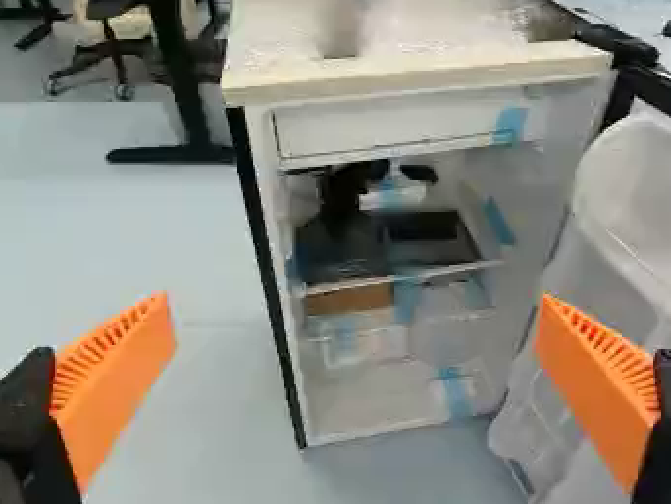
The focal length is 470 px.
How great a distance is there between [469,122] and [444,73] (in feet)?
0.457

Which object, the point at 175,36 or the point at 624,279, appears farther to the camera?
the point at 175,36

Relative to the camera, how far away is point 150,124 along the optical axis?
2032 mm

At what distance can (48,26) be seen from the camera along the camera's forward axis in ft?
10.085

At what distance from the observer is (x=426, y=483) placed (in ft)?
2.887

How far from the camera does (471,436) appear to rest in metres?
0.939

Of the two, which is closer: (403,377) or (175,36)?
(403,377)

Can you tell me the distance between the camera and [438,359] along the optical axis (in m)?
0.945

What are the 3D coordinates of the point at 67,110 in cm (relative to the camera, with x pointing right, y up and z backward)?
(-123.7, 65.5, -216.5)

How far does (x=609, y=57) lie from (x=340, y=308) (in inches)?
22.03

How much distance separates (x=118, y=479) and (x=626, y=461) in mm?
988

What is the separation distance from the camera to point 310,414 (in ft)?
3.020

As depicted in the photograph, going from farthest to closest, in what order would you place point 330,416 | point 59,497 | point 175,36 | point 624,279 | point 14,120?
1. point 14,120
2. point 175,36
3. point 330,416
4. point 624,279
5. point 59,497

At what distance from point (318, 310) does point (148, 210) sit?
95.0 centimetres

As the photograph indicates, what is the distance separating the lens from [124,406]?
0.155 m

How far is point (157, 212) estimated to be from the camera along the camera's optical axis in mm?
1548

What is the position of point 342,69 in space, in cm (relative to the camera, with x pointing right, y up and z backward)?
(0.7, 19.1, -47.5)

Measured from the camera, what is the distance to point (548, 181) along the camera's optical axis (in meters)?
0.562

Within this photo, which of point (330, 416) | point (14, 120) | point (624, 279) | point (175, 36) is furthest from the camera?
point (14, 120)

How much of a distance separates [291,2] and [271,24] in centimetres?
9.5

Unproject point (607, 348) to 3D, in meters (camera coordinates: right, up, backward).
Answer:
(0.085, -0.030, -0.146)

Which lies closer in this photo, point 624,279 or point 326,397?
point 624,279
